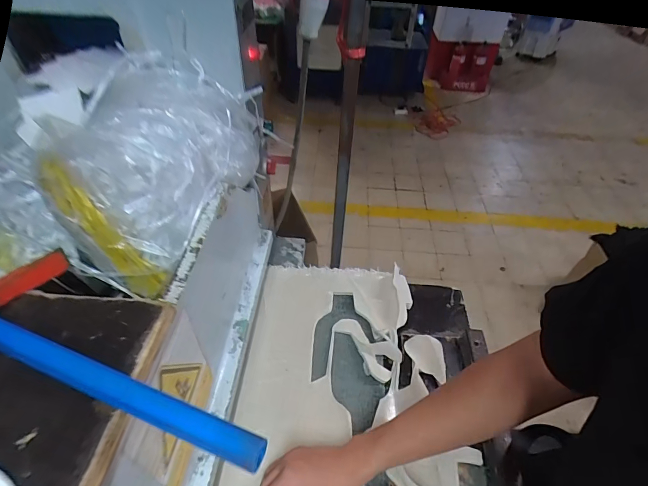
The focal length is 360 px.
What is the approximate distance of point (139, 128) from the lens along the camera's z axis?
0.373 m

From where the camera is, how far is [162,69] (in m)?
0.467

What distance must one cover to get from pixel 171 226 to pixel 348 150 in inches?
22.65

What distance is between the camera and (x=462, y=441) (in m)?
0.431

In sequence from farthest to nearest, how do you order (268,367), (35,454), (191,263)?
(268,367)
(191,263)
(35,454)

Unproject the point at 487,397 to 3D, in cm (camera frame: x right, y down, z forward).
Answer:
(19.3, 18.2, 42.2)

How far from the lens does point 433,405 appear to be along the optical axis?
1.481 feet

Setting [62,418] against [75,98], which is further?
[75,98]

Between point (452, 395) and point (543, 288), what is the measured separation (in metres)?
1.944

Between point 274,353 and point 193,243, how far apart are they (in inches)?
11.42

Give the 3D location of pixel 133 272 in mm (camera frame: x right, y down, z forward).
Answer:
(-211, 32, 395)

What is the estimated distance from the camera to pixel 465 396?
1.433 ft

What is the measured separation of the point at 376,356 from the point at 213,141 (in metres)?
0.422

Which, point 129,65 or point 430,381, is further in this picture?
point 430,381

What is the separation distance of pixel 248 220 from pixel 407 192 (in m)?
2.216

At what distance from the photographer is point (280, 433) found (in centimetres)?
51.6

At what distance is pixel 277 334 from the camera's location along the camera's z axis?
2.061 ft

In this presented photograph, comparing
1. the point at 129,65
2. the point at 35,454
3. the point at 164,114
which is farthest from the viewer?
the point at 129,65

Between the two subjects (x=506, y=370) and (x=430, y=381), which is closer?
(x=506, y=370)

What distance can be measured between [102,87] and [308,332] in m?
0.470

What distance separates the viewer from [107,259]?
0.387 m

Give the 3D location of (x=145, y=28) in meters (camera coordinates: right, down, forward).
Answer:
(-0.226, -0.271, 0.452)

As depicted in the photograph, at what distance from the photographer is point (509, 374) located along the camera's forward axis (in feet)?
1.341
